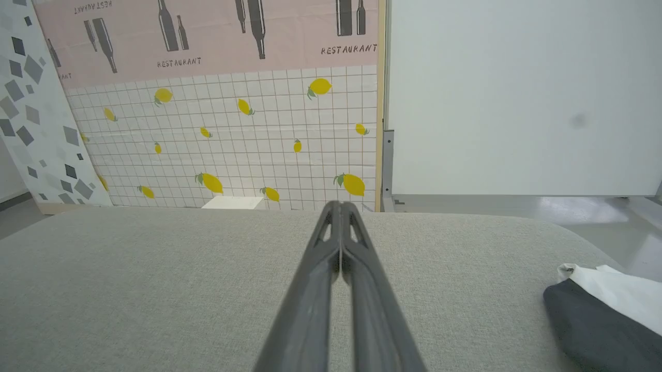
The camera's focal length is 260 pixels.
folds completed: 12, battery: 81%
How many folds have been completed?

12 folds have been completed.

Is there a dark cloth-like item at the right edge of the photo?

Yes, there is.

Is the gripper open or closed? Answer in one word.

Closed

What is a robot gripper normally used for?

It is used for grasping and moving objects.

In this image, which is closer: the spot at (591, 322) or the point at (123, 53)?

The spot at (591, 322).

